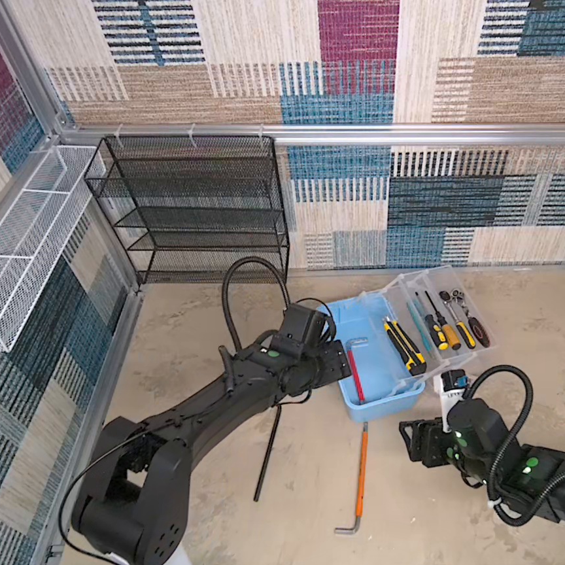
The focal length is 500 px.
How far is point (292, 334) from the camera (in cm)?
71.4
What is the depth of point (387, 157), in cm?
103.9
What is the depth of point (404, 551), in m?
0.829
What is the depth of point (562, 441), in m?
0.956
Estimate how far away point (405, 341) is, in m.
0.990
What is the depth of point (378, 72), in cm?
89.4
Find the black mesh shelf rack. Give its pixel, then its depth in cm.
(185, 208), 112.0 cm
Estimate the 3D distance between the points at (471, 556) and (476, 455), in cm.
26.9
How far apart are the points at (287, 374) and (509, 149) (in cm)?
70.1
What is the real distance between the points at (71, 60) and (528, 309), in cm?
104.3
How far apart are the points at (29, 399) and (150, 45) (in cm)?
64.7
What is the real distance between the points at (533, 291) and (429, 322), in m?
0.374
